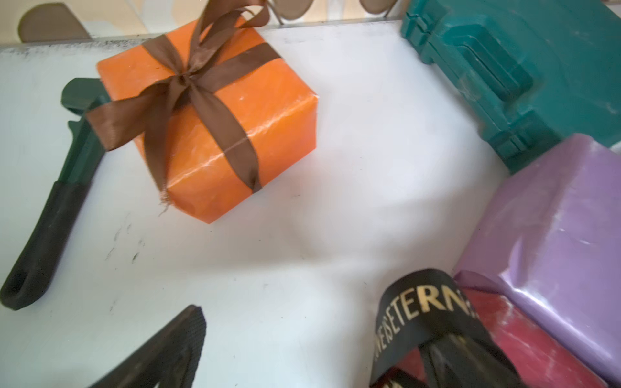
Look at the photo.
Operator: So is the lilac box @ (542, 255) left of the fingers, or right of them?
Robot: right
Operator: How much approach distance remains between the fingertips and the lilac box @ (542, 255)? Measure in centimetres.
Robot: 4 cm
